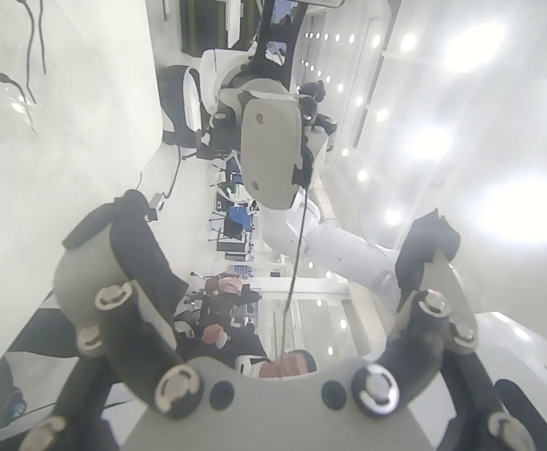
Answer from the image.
Judging by depth only, is point 463,215 nearer to the viewer than point 532,265? (Y/N)
N.
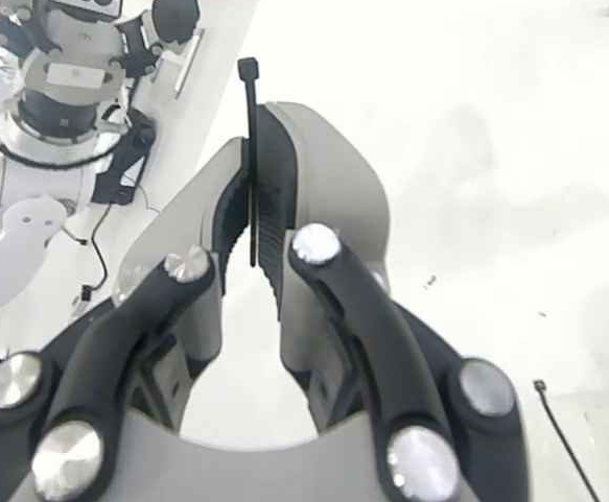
Judging by depth only, is point 131,222 nearer to the viewer than point 464,173? (Y/N)
N.
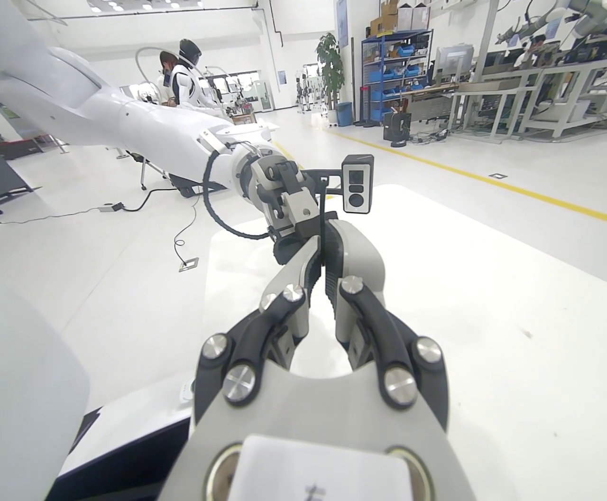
Judging by depth only, is point 315,39 nearer to the viewer than point 399,308? (Y/N)
N.
